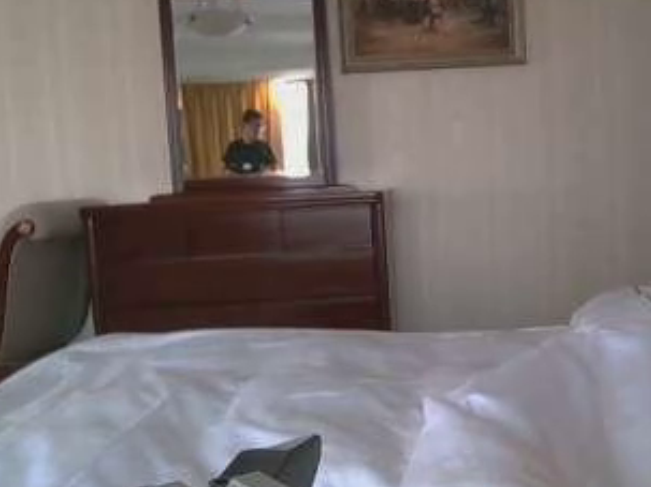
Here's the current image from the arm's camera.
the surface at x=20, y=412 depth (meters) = 1.4
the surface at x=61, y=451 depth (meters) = 1.1
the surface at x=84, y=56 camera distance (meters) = 3.8
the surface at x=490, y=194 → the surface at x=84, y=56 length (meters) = 1.8
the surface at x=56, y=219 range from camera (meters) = 3.3
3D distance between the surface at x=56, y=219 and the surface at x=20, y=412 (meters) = 2.0
